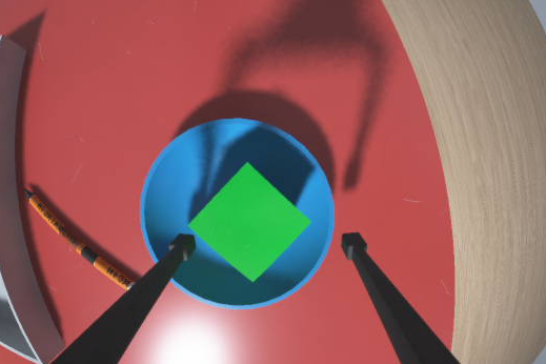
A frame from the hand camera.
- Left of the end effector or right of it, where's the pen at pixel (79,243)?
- Left
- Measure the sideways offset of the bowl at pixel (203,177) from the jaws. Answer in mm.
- Left 40 mm
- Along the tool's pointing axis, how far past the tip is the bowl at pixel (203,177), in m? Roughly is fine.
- About 0.02 m
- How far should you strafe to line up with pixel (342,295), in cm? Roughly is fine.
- Right 5 cm
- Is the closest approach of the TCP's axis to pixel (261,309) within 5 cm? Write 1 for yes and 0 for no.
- 0
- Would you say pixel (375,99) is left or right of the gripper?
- Right
